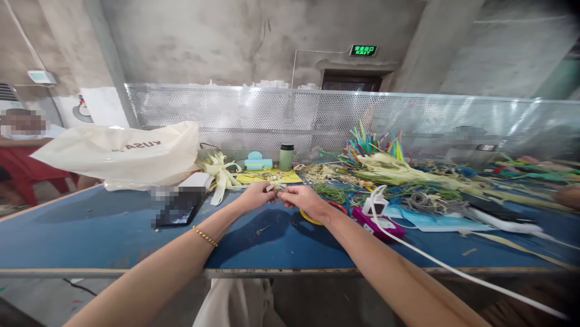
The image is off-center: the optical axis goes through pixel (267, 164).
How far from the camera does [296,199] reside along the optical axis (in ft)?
0.995

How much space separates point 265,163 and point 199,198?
0.387 meters

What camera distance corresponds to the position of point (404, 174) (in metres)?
0.545

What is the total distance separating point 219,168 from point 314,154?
700mm

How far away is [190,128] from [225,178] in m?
0.250

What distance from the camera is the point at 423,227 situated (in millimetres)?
337

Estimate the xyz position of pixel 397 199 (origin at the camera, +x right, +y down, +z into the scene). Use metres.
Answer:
(0.378, 0.136, 0.410)

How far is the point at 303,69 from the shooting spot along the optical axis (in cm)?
195.8

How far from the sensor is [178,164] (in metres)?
0.481

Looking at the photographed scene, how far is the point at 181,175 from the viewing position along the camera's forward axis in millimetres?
522

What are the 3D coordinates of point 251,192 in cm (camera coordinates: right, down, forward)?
(-3.7, 8.1, 30.9)

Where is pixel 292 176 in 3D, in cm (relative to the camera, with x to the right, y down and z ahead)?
(11.4, 7.3, 66.9)

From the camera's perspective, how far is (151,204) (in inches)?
15.37

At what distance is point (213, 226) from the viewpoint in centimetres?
24.5

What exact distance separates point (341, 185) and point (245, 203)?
0.452 metres

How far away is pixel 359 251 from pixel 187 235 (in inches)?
11.29

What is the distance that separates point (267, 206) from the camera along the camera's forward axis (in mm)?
423
